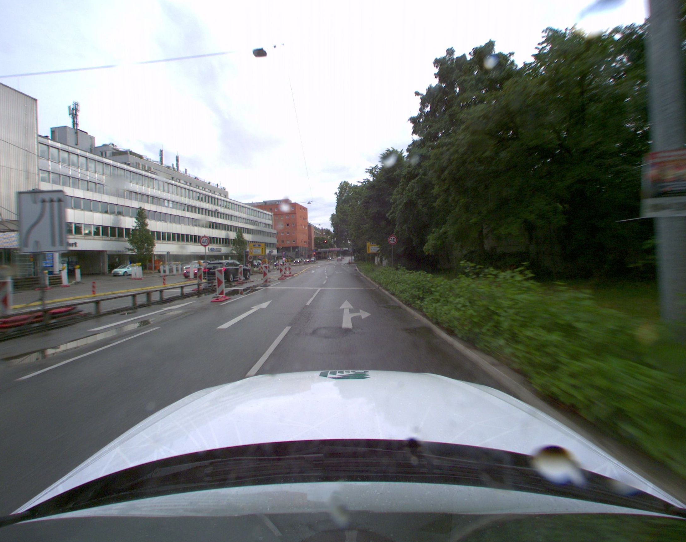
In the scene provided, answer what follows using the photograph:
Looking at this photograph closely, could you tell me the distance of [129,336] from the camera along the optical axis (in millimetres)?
6362

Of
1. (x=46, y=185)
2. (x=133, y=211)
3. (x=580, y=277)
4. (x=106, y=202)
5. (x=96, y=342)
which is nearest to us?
(x=96, y=342)

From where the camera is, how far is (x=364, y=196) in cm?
2612

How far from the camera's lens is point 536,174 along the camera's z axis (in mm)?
9166

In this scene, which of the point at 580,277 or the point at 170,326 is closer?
the point at 170,326

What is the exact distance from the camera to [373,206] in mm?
25817

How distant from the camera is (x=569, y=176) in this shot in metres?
8.17

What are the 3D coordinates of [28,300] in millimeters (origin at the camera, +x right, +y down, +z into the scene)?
(-14791, 1364, 14132)

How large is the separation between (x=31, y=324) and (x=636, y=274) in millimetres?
17848

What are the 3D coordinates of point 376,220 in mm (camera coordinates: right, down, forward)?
(3004, -4427, 26240)

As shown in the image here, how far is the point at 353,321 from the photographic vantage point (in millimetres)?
7528

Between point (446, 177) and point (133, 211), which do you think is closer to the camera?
point (446, 177)

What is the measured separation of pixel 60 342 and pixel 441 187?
1054cm

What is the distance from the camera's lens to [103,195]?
43845 mm

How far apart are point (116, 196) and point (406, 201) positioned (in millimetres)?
55017

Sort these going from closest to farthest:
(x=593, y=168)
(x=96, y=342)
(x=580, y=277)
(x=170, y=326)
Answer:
(x=96, y=342)
(x=170, y=326)
(x=593, y=168)
(x=580, y=277)

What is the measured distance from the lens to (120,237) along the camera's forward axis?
55.7 metres

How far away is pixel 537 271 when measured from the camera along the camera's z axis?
49.4 feet

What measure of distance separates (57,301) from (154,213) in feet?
152

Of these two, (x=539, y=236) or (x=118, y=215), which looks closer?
(x=539, y=236)

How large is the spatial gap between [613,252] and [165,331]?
16.5 meters

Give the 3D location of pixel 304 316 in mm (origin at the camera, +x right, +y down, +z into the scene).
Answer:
(-1024, 1220, 8258)

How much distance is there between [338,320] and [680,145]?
6.56 metres
